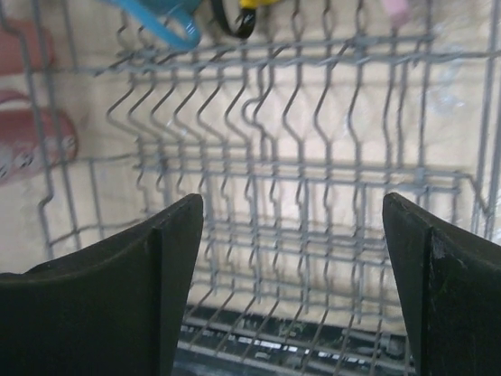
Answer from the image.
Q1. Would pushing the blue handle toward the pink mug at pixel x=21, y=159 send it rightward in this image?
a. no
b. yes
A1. a

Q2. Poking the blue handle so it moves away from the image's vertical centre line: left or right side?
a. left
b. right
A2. b

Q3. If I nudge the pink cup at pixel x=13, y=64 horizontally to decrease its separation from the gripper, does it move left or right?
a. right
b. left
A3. a

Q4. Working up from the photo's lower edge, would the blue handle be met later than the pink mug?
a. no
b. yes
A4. b

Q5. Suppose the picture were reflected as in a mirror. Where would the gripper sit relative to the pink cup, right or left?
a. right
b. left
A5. b

